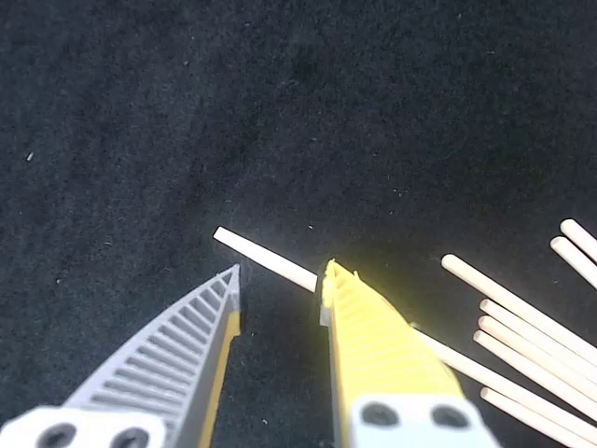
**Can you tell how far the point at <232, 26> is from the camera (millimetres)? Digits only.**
150

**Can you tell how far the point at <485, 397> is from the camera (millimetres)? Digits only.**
153

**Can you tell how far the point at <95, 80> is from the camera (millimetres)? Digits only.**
148

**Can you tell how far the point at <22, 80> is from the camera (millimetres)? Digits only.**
148

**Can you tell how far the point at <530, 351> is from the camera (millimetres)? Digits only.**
153

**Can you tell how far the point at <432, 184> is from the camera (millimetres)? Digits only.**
153

